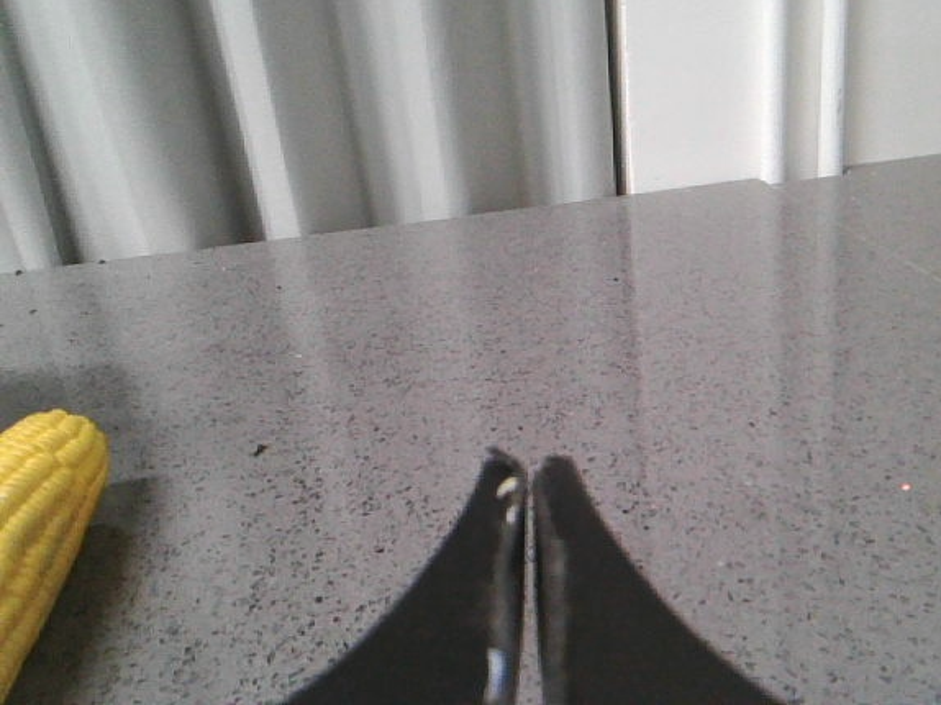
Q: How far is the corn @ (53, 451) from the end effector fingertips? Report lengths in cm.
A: The gap is 22.3 cm.
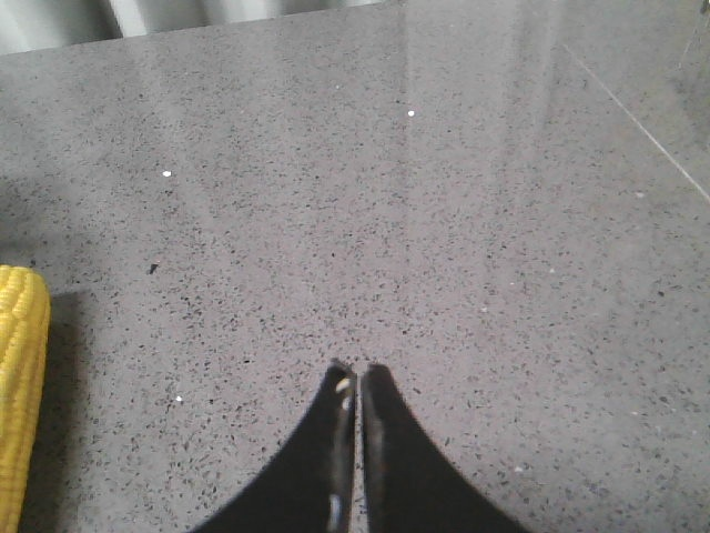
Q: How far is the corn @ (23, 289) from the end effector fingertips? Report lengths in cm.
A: The gap is 23.3 cm.
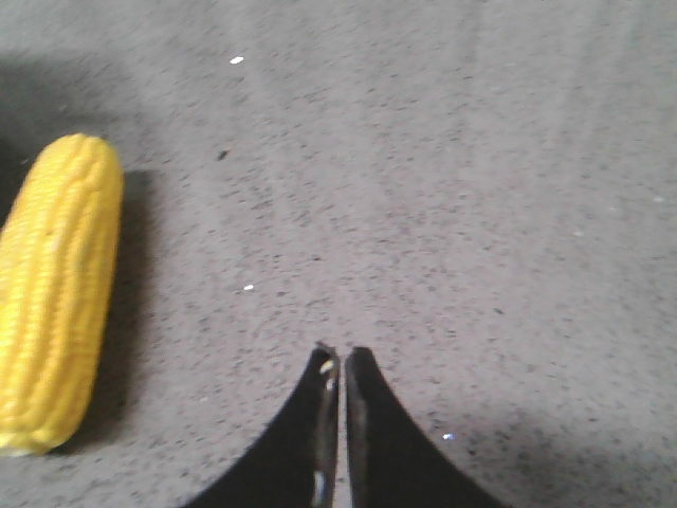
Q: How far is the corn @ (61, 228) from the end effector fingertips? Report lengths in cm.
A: The gap is 16.5 cm.
